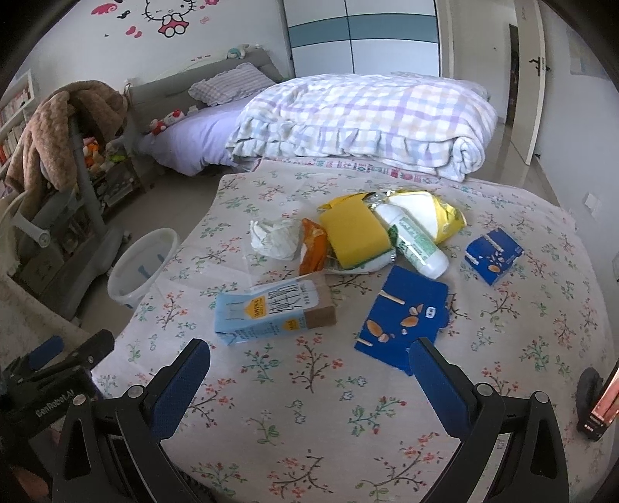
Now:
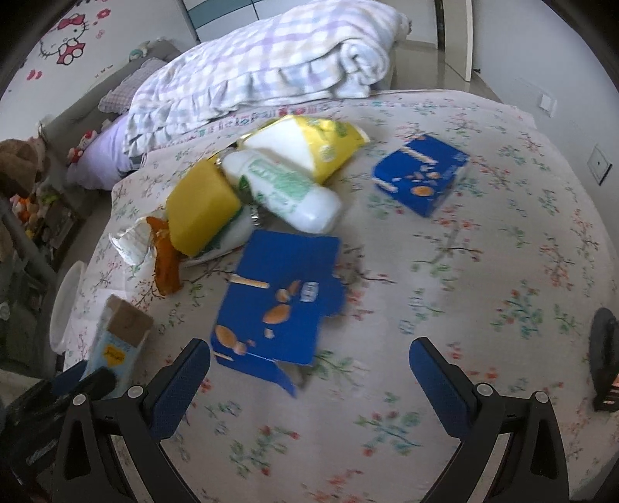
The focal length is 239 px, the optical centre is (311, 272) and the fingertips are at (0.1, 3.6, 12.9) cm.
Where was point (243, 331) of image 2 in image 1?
[387, 327]
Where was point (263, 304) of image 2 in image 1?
[401, 314]
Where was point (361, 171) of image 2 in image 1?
[456, 244]
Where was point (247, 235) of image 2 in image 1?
[382, 265]
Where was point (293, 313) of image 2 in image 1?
[420, 323]
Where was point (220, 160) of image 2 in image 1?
[375, 206]
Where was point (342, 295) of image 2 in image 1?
[447, 319]
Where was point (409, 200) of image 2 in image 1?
[483, 272]
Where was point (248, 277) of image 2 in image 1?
[391, 294]
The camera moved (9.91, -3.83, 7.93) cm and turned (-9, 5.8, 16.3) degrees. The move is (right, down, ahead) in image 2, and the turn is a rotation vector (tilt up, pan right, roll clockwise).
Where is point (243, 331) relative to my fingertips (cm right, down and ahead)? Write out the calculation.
In image 1: (387, 327)
Lens distortion: too large to triangulate
Estimated depth ≈ 14.2 cm
Right of the camera ≈ -4.2 cm
Down from the camera ≈ 3.7 cm
Offset = (right, down, depth) − fingertips = (-4.2, 3.7, 14.2) − (0.1, 3.6, 12.9) = (-4.3, 0.1, 1.3) cm
Between the fingers? maybe
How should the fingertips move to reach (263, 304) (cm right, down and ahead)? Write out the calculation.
In image 1: (401, 314)
Lens distortion: too large to triangulate
Estimated depth ≈ 14.9 cm
Right of the camera = (x − centre x) × depth / focal length = (263 − 311) × 14.9 / 239 = -3.0 cm
Down from the camera = (y − centre y) × depth / focal length = (304 − 272) × 14.9 / 239 = 2.0 cm
Offset = (right, down, depth) − fingertips = (-3.0, 2.0, 14.9) − (0.1, 3.6, 12.9) = (-3.1, -1.6, 2.0) cm
Between the fingers? no
